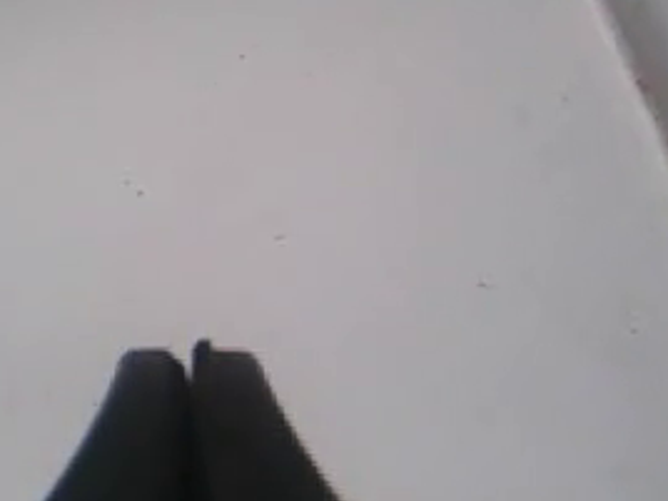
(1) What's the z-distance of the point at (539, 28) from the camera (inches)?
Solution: 19.2 inches
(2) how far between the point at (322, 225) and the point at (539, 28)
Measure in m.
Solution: 0.123 meters
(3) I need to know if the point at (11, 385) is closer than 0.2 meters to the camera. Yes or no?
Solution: No
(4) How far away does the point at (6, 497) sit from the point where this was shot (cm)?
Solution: 39.7 centimeters
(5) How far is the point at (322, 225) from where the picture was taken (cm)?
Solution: 44.6 centimeters
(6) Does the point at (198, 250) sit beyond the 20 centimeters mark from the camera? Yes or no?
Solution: Yes
